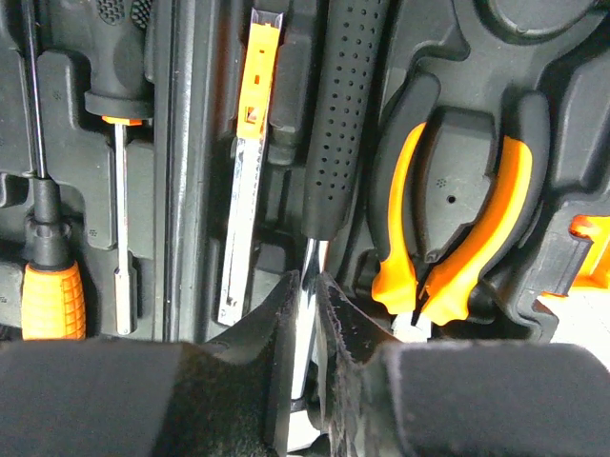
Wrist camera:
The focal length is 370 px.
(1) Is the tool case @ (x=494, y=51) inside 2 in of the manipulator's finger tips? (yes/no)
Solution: no
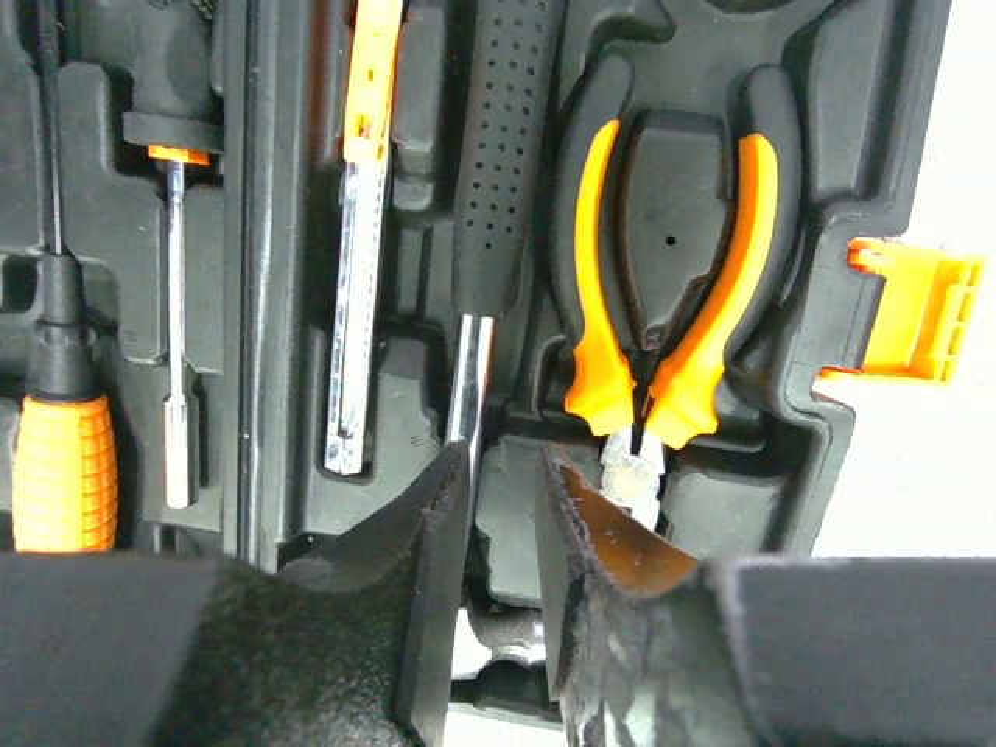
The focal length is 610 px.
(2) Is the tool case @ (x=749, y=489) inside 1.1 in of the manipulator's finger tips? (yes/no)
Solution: no
